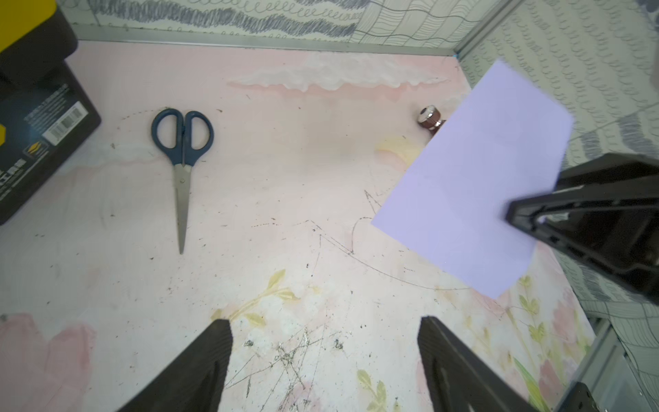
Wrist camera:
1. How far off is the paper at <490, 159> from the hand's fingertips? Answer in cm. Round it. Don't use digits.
Fifteen centimetres
